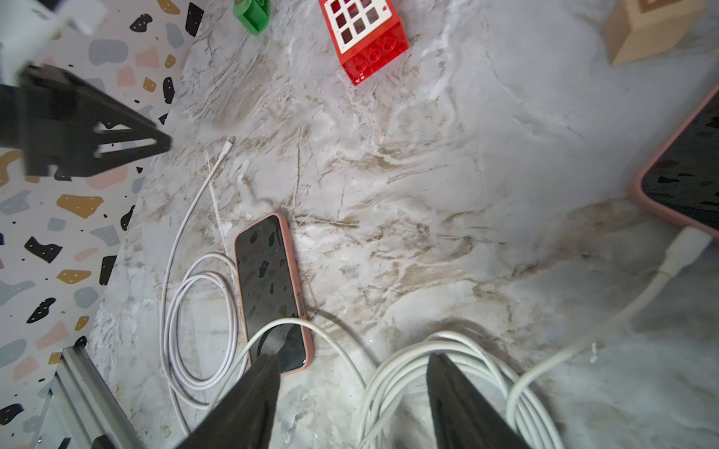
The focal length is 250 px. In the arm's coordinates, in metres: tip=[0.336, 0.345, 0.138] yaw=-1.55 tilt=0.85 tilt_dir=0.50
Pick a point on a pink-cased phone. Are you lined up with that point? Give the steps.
Pink-cased phone: pixel (642, 200)
Going straight down, the gripper lands at: (426, 331)
Offset right in the picture ≈ 0.134 m
Offset up in the picture ≈ 0.075 m
Picture right, in the arm's axes = (cos(yaw), sin(yaw)) = (cos(-1.55), sin(-1.55)) = (0.021, -1.000)
Picture up, in the arm's axes = (-sin(yaw), cos(yaw)) = (1.000, 0.021)
Move = offset right * picture right + offset up * picture up = 0.134 * (0.021, -1.000) + 0.075 * (1.000, 0.021) = (0.078, -0.132) m
Goal = tip + move = (0.336, 0.345) + (0.078, -0.132) = (0.414, 0.213) m
Distance to move = sqrt(0.078^2 + (-0.132)^2) = 0.153 m
Lined up (within 0.02 m)? 0.153 >= 0.02, so no
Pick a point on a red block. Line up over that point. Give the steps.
Red block: pixel (365, 28)
Going straight down, the gripper lands at: (426, 331)
Offset right in the picture ≈ -0.029 m
Offset up in the picture ≈ 0.250 m
Picture right, in the arm's axes = (cos(yaw), sin(yaw)) = (cos(-1.55), sin(-1.55)) = (0.021, -1.000)
Picture up, in the arm's axes = (-sin(yaw), cos(yaw)) = (1.000, 0.021)
Move = offset right * picture right + offset up * picture up = -0.029 * (0.021, -1.000) + 0.250 * (1.000, 0.021) = (0.249, 0.034) m
Goal = tip + move = (0.336, 0.345) + (0.249, 0.034) = (0.585, 0.379) m
Distance to move = sqrt(0.249^2 + 0.034^2) = 0.251 m
Lined up before the move (within 0.02 m)? 0.251 >= 0.02, so no
